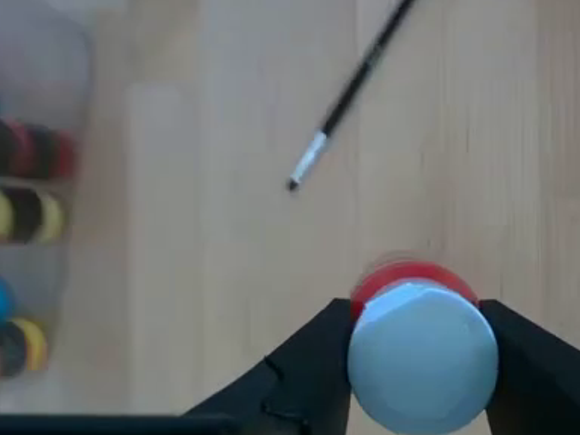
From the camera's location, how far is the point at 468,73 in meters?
0.247

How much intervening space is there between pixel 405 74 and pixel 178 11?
14.0 cm

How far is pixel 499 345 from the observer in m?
0.081

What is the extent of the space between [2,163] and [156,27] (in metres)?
0.113

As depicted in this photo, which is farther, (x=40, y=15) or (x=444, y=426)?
(x=40, y=15)

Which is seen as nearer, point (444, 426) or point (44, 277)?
point (444, 426)

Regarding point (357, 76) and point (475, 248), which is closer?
point (475, 248)

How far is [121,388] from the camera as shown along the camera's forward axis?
12.13 inches

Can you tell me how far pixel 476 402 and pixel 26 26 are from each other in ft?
1.171

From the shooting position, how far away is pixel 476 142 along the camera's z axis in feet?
0.802

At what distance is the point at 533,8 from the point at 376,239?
144 mm

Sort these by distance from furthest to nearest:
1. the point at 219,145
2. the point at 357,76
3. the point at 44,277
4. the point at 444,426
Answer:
1. the point at 44,277
2. the point at 219,145
3. the point at 357,76
4. the point at 444,426

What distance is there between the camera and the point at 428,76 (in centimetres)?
25.4

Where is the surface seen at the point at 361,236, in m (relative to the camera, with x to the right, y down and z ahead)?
(0.039, 0.010, 0.263)

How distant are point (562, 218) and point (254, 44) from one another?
0.193 m

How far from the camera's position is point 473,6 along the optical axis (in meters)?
0.247

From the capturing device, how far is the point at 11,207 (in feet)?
0.943

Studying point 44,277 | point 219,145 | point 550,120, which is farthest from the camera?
point 44,277

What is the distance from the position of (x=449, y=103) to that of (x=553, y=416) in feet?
0.696

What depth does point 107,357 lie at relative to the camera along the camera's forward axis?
0.312m

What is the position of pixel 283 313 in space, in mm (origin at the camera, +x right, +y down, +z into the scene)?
(-3, 54, 276)

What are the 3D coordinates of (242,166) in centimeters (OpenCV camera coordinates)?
(-2.6, -2.9, 28.7)

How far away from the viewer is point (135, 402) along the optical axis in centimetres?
30.5
